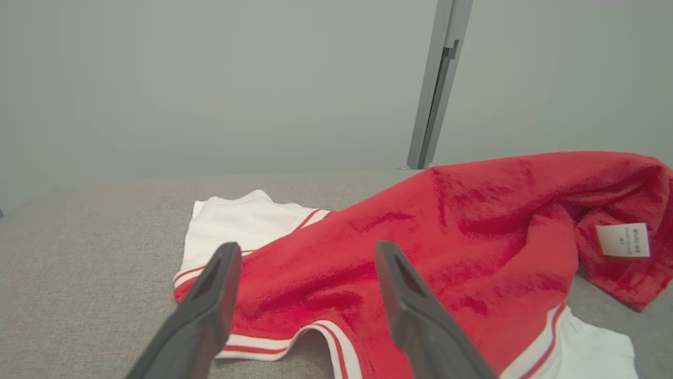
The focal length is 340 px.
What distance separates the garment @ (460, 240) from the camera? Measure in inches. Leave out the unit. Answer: 12.1
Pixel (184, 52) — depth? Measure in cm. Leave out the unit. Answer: 63.2
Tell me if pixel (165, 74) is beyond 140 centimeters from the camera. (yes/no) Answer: No
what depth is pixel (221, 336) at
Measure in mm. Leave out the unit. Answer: 77
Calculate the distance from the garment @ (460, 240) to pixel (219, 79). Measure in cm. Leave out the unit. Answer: 55.6
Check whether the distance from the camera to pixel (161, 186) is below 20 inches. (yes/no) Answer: Yes
